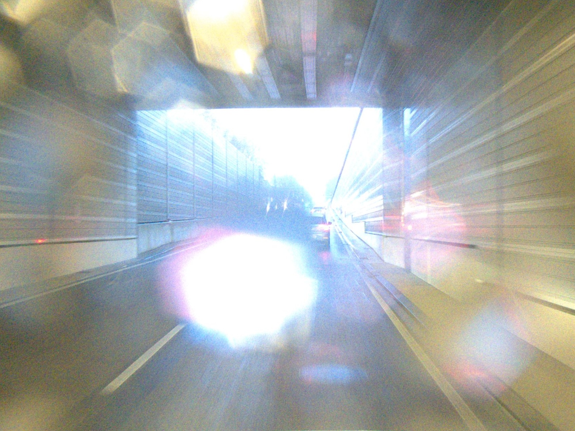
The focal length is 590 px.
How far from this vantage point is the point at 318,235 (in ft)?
82.4

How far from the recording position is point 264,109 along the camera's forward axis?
1928cm

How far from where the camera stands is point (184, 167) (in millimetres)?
27366

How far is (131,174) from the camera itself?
18848mm

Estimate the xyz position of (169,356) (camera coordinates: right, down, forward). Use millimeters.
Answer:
(-1294, 1468, 6522)

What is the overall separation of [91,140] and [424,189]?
341 inches

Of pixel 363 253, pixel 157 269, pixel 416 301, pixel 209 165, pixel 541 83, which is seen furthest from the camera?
pixel 209 165

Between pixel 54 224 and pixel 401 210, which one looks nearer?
pixel 54 224

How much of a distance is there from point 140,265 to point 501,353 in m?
12.5

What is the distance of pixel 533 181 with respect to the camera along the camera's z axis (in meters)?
6.85

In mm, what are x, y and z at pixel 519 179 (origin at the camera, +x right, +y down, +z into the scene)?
(2926, -428, 7317)

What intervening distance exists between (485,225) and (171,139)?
61.0 feet

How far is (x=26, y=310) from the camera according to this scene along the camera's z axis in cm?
927

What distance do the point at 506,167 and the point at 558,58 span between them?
1.90 meters

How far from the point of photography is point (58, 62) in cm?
1377

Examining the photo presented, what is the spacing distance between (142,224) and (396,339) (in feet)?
48.2

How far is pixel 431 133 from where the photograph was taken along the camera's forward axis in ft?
41.8

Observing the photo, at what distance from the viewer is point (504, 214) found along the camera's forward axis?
310 inches

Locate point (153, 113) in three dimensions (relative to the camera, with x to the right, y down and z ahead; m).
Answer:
(-5.06, -3.66, 22.48)

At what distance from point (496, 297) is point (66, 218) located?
33.1 ft

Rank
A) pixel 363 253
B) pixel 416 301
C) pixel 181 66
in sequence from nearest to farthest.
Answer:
pixel 416 301, pixel 181 66, pixel 363 253

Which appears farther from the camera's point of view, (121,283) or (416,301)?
(121,283)

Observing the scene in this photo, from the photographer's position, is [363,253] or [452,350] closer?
[452,350]
